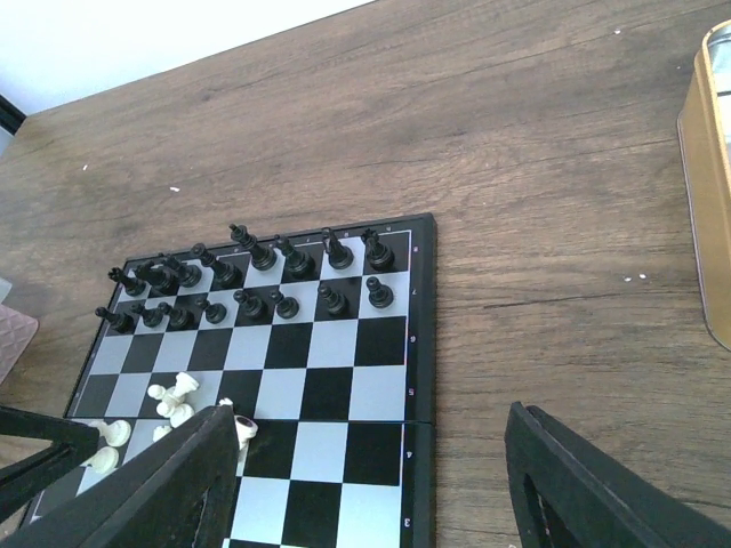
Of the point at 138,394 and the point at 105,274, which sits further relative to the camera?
the point at 105,274

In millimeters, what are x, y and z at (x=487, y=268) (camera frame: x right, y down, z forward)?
(81, -3, 290)

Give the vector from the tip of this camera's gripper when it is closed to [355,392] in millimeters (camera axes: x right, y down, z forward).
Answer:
(-6, 35, 166)

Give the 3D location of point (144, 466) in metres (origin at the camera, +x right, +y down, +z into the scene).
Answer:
(-0.033, 0.029, 0.066)

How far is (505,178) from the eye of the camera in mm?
322

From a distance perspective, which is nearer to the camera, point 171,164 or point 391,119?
point 391,119

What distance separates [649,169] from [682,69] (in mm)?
95

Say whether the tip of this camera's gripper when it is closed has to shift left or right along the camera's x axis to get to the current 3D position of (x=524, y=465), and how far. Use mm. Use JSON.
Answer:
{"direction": "right", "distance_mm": 31}

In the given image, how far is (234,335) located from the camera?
31.3 cm

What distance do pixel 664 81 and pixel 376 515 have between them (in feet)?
1.134

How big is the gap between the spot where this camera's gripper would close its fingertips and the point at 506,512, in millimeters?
165

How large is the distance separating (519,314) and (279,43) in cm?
45.3

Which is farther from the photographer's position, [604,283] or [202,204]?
[202,204]

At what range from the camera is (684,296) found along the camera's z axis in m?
0.240

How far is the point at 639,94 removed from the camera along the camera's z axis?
0.318m

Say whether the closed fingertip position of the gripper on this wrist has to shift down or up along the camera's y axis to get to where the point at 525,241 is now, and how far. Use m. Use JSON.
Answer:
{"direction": "up", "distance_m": 0.056}

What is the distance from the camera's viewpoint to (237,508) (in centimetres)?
25.0

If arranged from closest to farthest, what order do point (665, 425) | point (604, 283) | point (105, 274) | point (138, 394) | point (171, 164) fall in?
point (665, 425) < point (604, 283) < point (138, 394) < point (105, 274) < point (171, 164)

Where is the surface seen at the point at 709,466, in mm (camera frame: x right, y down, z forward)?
(158, 88, 201)

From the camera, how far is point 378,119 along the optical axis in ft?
1.322

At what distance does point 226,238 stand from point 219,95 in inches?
9.00

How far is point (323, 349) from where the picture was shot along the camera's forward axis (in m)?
0.282

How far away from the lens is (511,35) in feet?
1.308

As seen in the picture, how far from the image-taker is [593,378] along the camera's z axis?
23.6 cm

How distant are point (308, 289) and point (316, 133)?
18.4cm

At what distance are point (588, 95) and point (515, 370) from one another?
0.730 feet

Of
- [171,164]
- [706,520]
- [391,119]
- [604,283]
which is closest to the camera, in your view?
[706,520]
